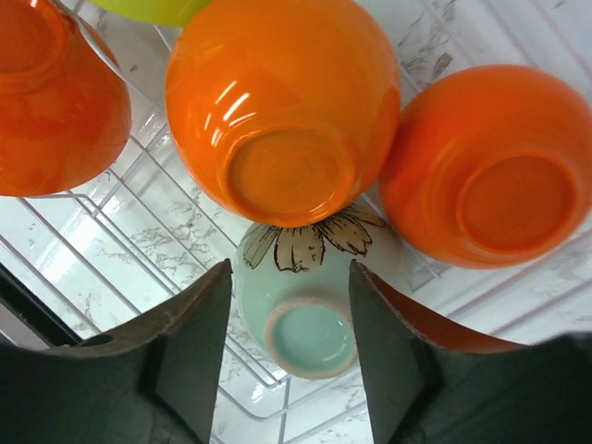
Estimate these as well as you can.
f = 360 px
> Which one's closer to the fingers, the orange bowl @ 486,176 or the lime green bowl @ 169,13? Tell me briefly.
The orange bowl.
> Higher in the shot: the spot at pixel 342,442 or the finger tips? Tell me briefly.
The finger tips are higher in the shot.
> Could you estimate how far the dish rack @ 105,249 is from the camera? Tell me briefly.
About 31 cm.
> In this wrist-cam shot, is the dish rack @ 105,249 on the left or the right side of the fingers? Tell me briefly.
Left, I think.
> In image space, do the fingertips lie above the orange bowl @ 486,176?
No.
